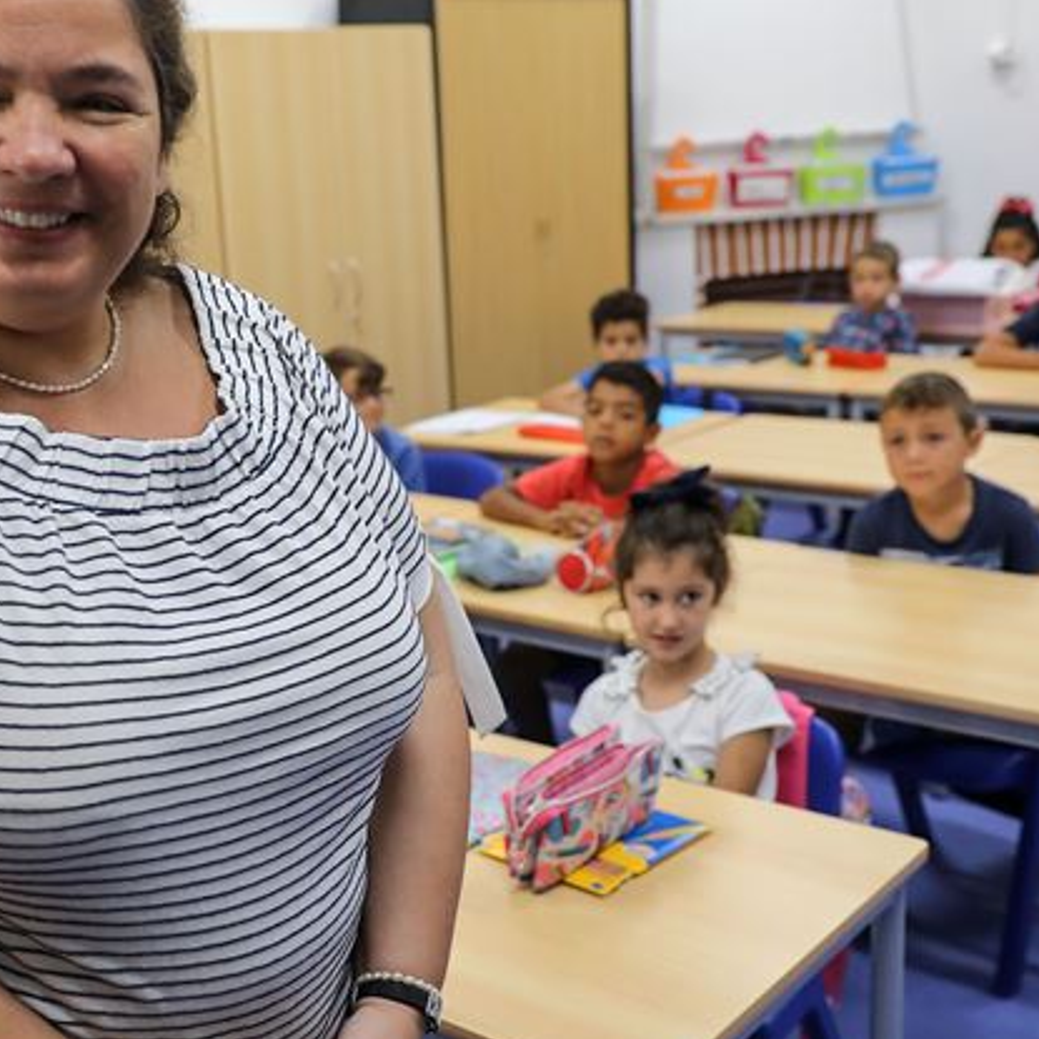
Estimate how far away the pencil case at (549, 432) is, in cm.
443.2
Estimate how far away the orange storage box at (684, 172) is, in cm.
708.2
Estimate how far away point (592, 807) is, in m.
1.884
